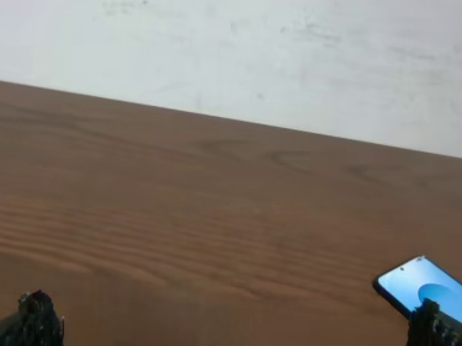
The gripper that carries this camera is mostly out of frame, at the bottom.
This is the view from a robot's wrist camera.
Q1. How far does the hand have to reach forward to get level with the phone (inches)? Number only.
A1. 8.4

Q2. Left of the end effector or right of it, where's the phone?
A2. right

